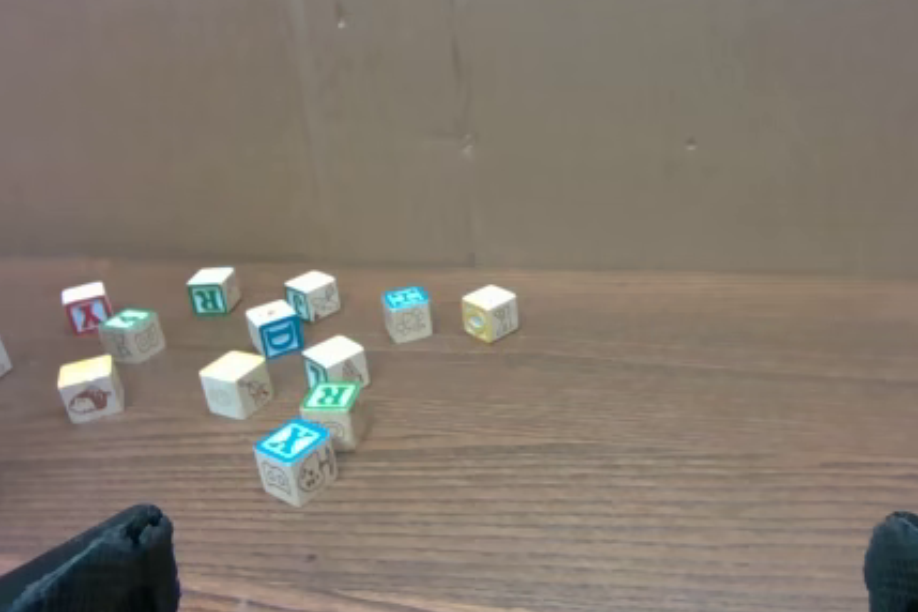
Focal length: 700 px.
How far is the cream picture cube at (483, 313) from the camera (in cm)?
51.9
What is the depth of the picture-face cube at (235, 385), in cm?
42.4
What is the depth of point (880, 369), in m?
0.469
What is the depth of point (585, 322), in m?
0.549
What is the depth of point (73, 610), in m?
0.073
